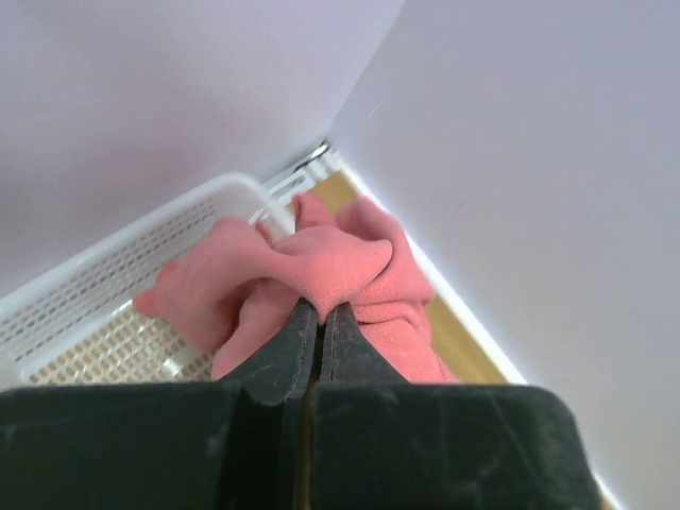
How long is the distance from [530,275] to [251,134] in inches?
14.93

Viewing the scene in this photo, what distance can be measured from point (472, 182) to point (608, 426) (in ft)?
1.34

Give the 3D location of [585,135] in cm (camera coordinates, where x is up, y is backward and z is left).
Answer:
(11.5, -37.6, -22.2)

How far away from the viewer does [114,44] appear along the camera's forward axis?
230mm

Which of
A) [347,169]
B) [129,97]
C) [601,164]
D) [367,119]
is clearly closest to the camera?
[129,97]

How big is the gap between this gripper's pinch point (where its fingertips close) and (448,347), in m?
0.54

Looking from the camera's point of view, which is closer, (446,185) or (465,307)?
(446,185)

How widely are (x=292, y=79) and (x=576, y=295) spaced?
40.5cm

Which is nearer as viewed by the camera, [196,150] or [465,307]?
[196,150]

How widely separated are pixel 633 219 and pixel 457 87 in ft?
0.71

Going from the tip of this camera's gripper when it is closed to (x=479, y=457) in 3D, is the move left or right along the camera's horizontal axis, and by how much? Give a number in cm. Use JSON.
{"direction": "right", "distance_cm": 1.6}

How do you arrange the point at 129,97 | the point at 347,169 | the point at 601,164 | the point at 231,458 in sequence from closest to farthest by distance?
the point at 231,458 → the point at 129,97 → the point at 601,164 → the point at 347,169

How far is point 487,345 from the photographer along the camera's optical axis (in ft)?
2.17

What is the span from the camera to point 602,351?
1.678 ft

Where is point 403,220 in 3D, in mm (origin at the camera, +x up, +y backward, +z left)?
(62, -635, -92)

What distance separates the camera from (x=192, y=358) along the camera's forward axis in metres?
0.50

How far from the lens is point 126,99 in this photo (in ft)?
0.91

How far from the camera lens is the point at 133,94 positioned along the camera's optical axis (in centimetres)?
27.5

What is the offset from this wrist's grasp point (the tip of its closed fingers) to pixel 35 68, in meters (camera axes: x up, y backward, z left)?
(0.114, -0.059, 0.150)

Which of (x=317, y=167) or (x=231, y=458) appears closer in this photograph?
(x=231, y=458)

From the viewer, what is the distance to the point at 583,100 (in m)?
0.36

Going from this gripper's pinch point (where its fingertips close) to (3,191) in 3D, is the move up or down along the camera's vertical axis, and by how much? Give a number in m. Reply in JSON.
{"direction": "up", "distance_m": 0.061}

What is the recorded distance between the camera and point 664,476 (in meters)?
0.57

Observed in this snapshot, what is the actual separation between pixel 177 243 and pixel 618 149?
18.62 inches

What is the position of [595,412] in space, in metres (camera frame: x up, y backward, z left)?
(-0.216, -0.586, -0.360)

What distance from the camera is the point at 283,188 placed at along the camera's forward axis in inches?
24.61

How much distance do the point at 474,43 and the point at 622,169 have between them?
181mm
